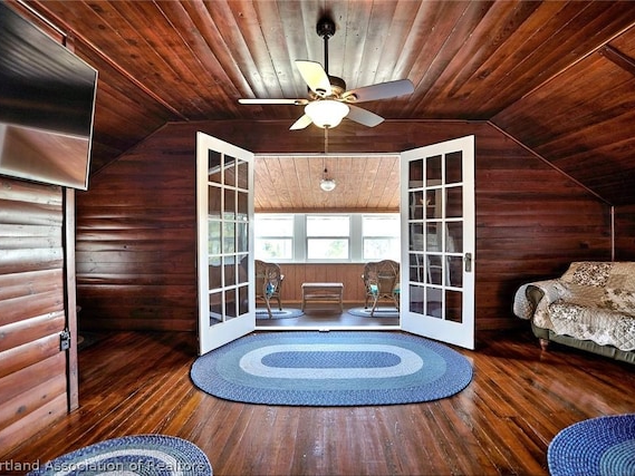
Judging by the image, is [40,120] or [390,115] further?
[390,115]

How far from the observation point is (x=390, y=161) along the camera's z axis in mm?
5535

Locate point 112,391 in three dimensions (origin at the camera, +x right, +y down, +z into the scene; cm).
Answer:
(-151, 113, 262)

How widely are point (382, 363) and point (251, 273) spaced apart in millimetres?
1835

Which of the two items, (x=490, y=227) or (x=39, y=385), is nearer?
(x=39, y=385)

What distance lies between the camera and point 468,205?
11.4 ft

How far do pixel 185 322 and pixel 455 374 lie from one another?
296 cm

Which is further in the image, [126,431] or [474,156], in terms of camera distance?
[474,156]

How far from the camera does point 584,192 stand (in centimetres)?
397

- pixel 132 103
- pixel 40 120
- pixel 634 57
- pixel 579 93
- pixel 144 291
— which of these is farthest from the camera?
pixel 144 291

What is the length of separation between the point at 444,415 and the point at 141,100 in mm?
3703

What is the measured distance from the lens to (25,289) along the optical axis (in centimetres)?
201

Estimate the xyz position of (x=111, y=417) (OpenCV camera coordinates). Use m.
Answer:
(-1.30, 1.14, 2.25)

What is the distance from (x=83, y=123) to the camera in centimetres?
217

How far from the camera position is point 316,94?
228 centimetres

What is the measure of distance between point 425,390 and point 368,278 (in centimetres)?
291

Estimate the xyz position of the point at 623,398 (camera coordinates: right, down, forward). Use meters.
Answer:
(2.15, 1.13, 2.43)

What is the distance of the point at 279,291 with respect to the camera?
17.5 ft

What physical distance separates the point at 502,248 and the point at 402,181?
4.53ft

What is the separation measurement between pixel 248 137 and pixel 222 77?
113cm

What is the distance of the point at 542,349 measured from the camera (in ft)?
11.2

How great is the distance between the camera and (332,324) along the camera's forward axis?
4556 millimetres

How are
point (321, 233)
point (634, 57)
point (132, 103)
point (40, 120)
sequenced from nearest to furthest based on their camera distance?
point (40, 120)
point (634, 57)
point (132, 103)
point (321, 233)
